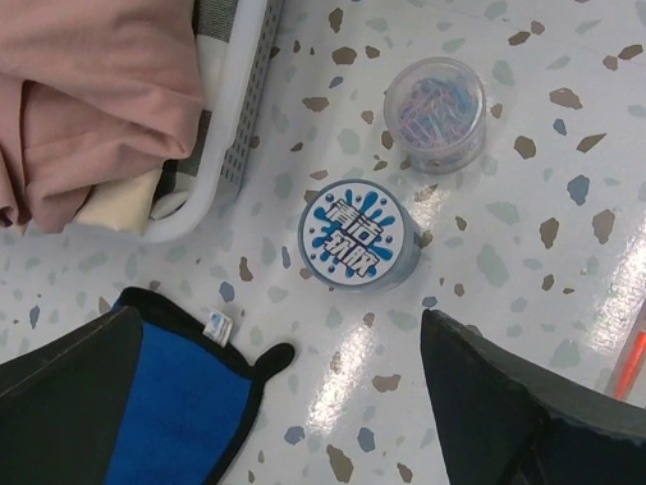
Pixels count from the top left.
Calculate the distance from the surface at column 178, row 407 to the surface at column 374, row 229. Give it in mm.
210 mm
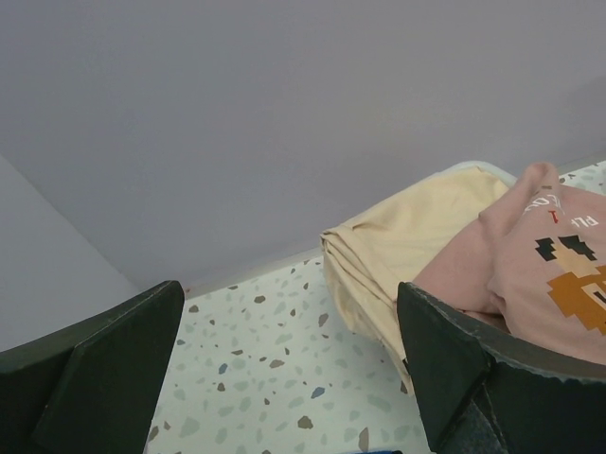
Calculate the distance from the surface at column 276, row 133 to the surface at column 555, row 305. Give it in mm.
363 mm
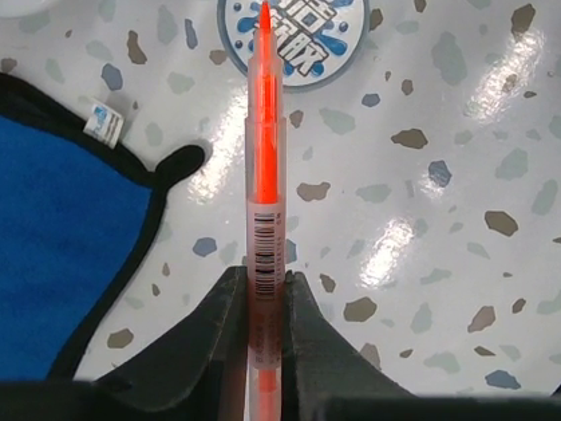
Calculate the distance from the surface at column 147, row 19 to the surface at column 311, row 279. Give it in mm.
179 mm
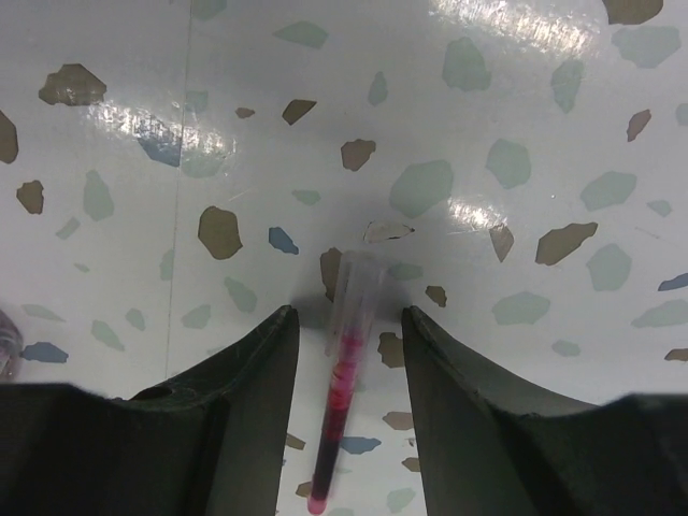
Calculate the distance from the surface at column 144, row 68 to the surface at column 104, row 316. Give it in mm.
92 mm
